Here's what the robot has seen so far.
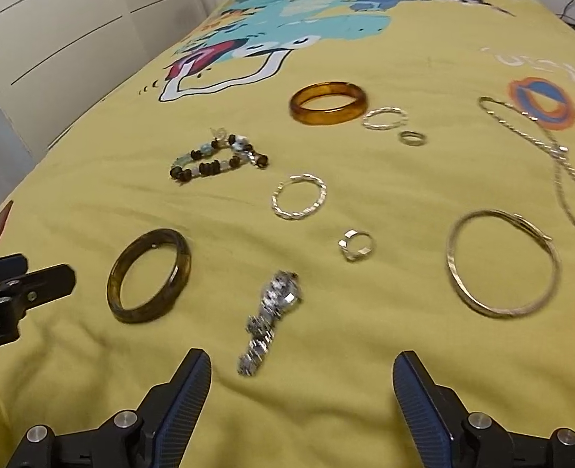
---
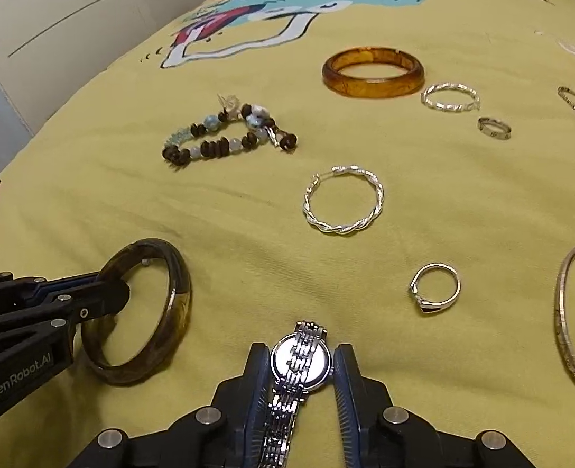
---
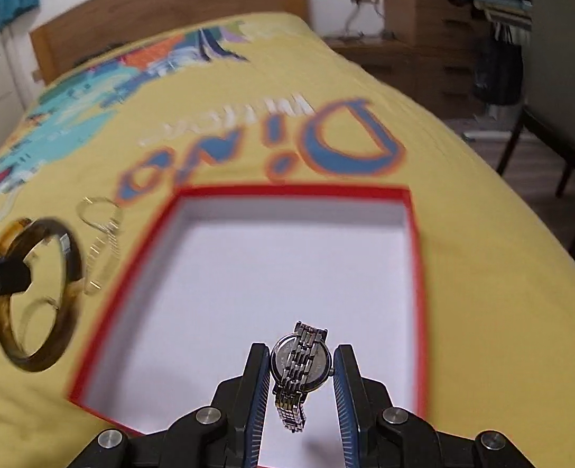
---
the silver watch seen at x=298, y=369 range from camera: 108 mm.
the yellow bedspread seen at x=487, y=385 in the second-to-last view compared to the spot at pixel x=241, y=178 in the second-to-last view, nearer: The yellow bedspread seen at x=487, y=385 in the second-to-last view.
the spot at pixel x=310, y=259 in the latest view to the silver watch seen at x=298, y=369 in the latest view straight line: 150 mm.
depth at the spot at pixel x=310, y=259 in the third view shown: 254 mm.
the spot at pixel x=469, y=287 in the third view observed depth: 213 mm.
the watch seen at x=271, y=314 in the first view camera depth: 168 mm.
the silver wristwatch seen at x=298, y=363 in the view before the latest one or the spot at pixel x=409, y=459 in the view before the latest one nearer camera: The spot at pixel x=409, y=459 in the view before the latest one.
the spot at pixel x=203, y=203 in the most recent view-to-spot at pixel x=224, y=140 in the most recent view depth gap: 128 mm.
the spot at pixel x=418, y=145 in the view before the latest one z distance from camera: 161 mm.
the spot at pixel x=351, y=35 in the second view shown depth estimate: 282 mm.
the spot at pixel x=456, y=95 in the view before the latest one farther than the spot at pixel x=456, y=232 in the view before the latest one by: 60 mm.
